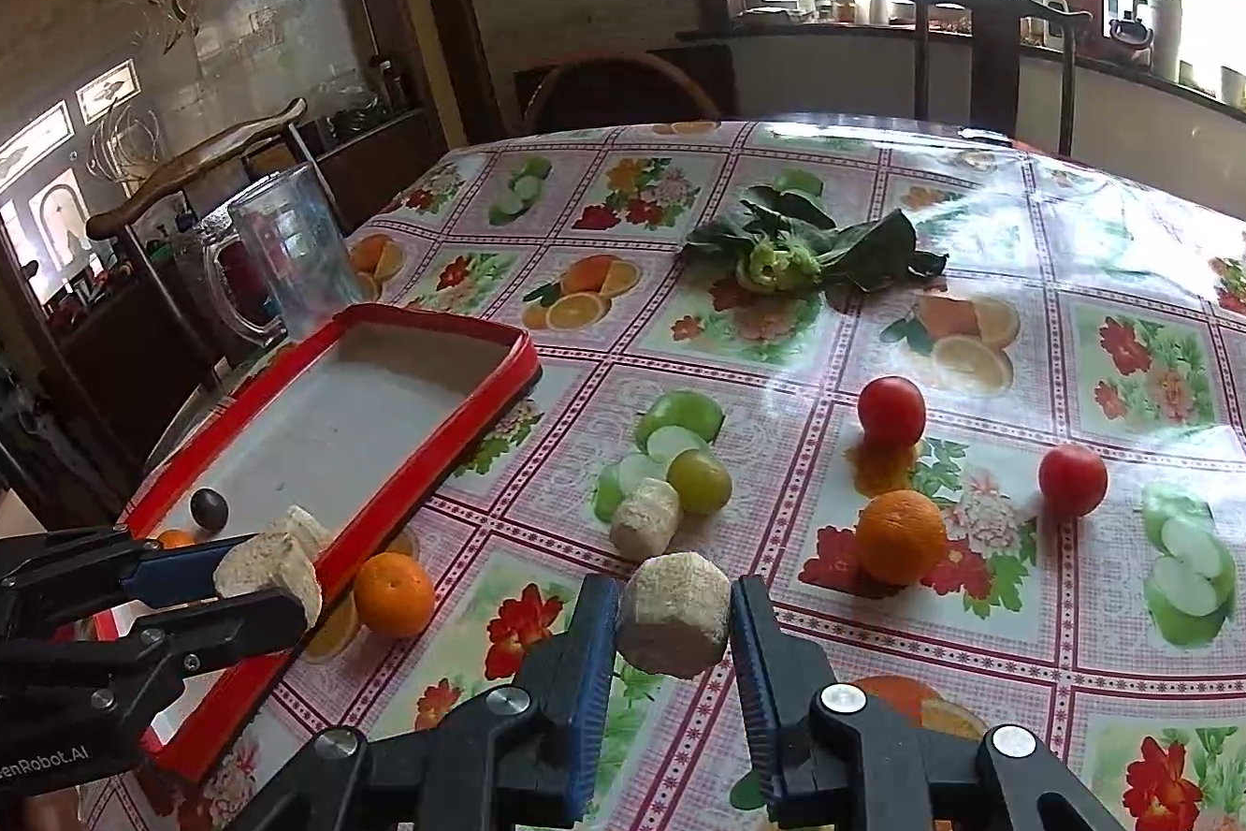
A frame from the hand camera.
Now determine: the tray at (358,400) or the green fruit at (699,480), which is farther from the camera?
The tray
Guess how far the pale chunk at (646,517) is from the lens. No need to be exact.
22 centimeters
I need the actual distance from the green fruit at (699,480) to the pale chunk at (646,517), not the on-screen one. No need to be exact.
3 centimeters
